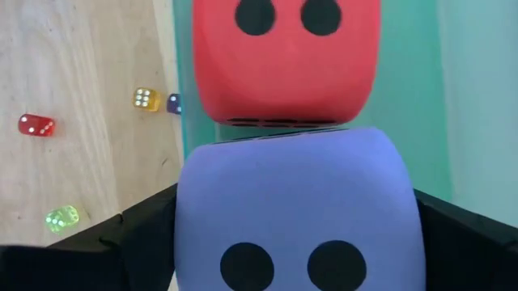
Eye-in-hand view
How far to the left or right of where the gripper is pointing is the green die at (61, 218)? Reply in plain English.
The lateral offset of the green die at (61, 218) from the gripper fingertips is 15.4 cm to the left.
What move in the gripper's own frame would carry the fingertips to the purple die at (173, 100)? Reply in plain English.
The fingertips will meet the purple die at (173, 100) after a gripper-frame move of 7.0 cm to the left, 2.2 cm up and 8.5 cm forward.
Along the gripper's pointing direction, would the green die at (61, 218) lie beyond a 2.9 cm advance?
Yep.
